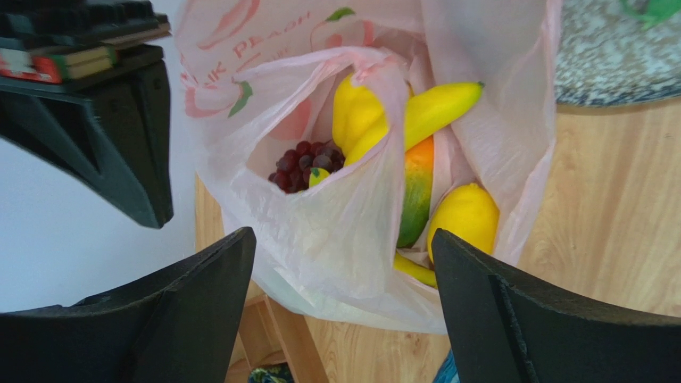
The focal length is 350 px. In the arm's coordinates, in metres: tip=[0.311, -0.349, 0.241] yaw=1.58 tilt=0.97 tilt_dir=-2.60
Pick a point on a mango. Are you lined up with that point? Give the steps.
Mango: pixel (415, 195)
Going straight down, the gripper lands at: (468, 203)
Error right in the picture ≈ -0.049 m
Error up in the picture ≈ 0.004 m
Picture right, in the arm's axes = (cos(yaw), sin(yaw)) = (cos(1.58), sin(1.58)) = (-0.009, 1.000)
Picture up, in the arm's axes = (-sin(yaw), cos(yaw)) = (-1.000, -0.009)
Move = error right × picture right + error up × picture up = -0.049 × (-0.009, 1.000) + 0.004 × (-1.000, -0.009) = (-0.004, -0.049) m
Goal = tip + move = (0.311, -0.349) + (-0.004, -0.049) = (0.307, -0.398) m
Length of the move = √((-0.004)² + (-0.049)²) = 0.049 m
Lined up (within 0.02 m)? 0.049 ≥ 0.02, so no
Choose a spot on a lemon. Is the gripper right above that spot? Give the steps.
Lemon: pixel (467, 219)
Going straight down, the gripper lands at: (468, 203)
Error right in the picture ≈ 0.000 m
Error up in the picture ≈ -0.013 m
Picture right, in the arm's axes = (cos(yaw), sin(yaw)) = (cos(1.58), sin(1.58)) = (-0.009, 1.000)
Picture up, in the arm's axes = (-sin(yaw), cos(yaw)) = (-1.000, -0.009)
Move = error right × picture right + error up × picture up = 0.000 × (-0.009, 1.000) + (-0.013) × (-1.000, -0.009) = (0.013, 0.000) m
Goal = tip + move = (0.311, -0.349) + (0.013, 0.000) = (0.324, -0.349) m
Length of the move = √(0.013² + 0.000²) = 0.013 m
Lined up (within 0.02 m)? 0.013 < 0.02, so yes
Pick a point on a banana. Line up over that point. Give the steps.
Banana: pixel (431, 107)
Going straight down, the gripper lands at: (468, 203)
Error right in the picture ≈ -0.029 m
Error up in the picture ≈ 0.079 m
Picture right, in the arm's axes = (cos(yaw), sin(yaw)) = (cos(1.58), sin(1.58)) = (-0.009, 1.000)
Picture up, in the arm's axes = (-sin(yaw), cos(yaw)) = (-1.000, -0.009)
Move = error right × picture right + error up × picture up = -0.029 × (-0.009, 1.000) + 0.079 × (-1.000, -0.009) = (-0.079, -0.030) m
Goal = tip + move = (0.311, -0.349) + (-0.079, -0.030) = (0.232, -0.379) m
Length of the move = √((-0.079)² + (-0.030)²) = 0.085 m
Lined up already (within 0.02 m)? 0.085 ≥ 0.02, so no
